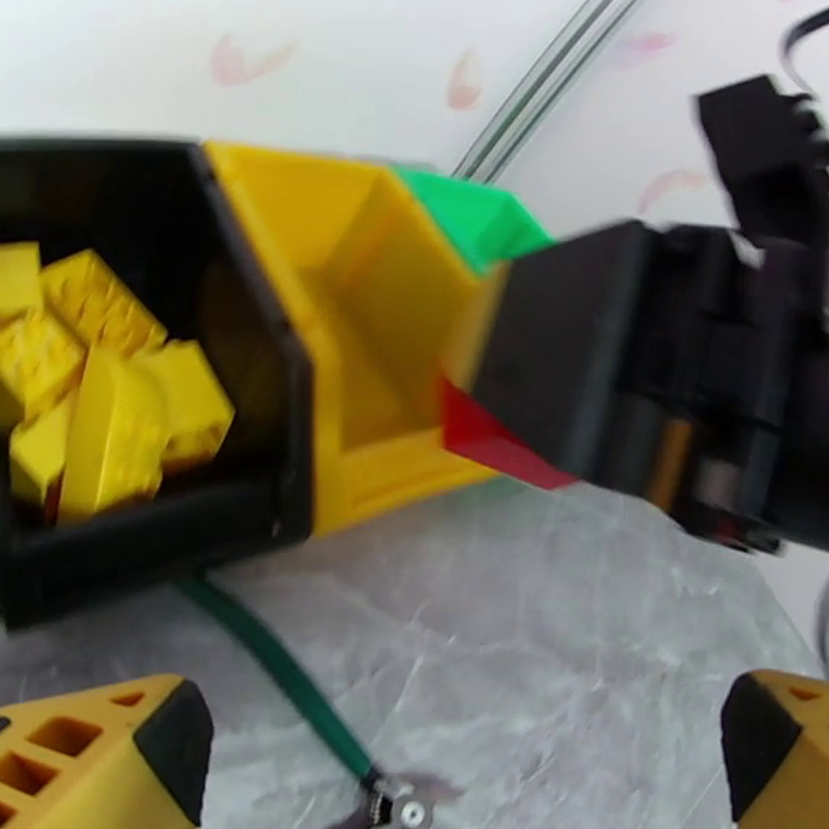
Question: Which direction and how far sideways to align the fingertips with the yellow bin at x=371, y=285?
[1] 0.056 m to the right
[2] 0.056 m to the left
Answer: 2

Question: Advance the TCP 0.5 m along its approach direction: would it remain short of the yellow bin?
[1] Yes
[2] No
Answer: 2

